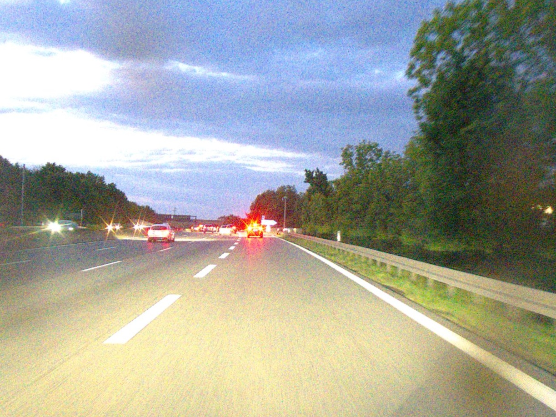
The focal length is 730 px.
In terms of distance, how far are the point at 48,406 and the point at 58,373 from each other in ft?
4.58

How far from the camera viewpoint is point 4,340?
9.64 meters

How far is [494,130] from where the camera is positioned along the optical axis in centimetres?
2133

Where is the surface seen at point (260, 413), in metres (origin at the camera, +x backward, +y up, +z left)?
(-5.94, -1.59, 0.14)

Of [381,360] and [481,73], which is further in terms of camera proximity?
[481,73]

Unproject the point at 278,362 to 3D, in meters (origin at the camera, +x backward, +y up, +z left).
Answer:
(-8.27, -1.66, -0.01)

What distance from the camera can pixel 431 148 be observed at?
26.8m

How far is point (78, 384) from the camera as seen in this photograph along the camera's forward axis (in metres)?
7.05

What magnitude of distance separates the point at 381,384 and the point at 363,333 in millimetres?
3460

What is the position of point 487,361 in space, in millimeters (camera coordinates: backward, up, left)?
(-8354, -1672, -2410)

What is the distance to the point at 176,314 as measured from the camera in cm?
1266

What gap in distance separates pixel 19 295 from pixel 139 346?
7.40 meters

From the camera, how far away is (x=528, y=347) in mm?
9336

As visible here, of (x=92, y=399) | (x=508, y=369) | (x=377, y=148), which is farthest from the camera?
(x=377, y=148)

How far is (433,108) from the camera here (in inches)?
1003

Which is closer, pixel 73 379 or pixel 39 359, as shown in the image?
pixel 73 379

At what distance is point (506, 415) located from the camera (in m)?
6.01

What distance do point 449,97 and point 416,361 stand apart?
17.5 m

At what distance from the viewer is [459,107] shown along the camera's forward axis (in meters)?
24.1

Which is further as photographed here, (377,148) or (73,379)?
(377,148)

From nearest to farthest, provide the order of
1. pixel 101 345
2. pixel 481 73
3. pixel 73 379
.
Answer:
pixel 73 379 → pixel 101 345 → pixel 481 73

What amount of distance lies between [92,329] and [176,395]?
457 cm

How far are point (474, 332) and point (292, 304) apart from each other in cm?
447
